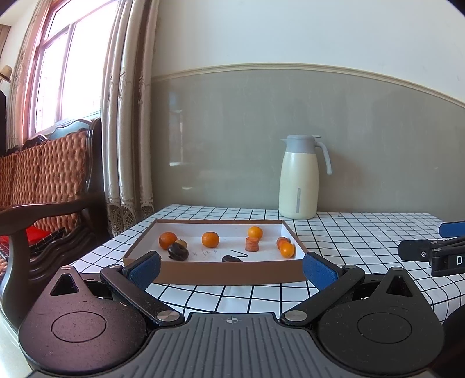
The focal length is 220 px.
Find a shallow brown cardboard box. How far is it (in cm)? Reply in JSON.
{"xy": [220, 273], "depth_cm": 34.1}
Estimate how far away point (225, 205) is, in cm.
85.8
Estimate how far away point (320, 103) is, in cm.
70.7
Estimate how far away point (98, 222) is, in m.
0.800
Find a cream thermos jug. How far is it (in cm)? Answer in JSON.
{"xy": [299, 177], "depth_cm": 65.2}
